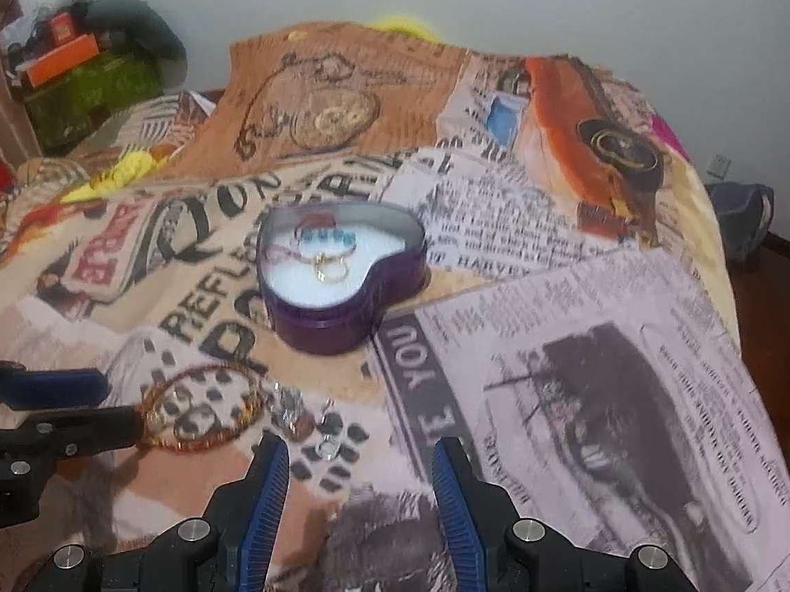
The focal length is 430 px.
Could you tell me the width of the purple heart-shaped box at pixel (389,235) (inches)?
roughly 3.8 inches
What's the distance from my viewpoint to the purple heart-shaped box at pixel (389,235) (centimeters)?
roughly 25.5 centimeters
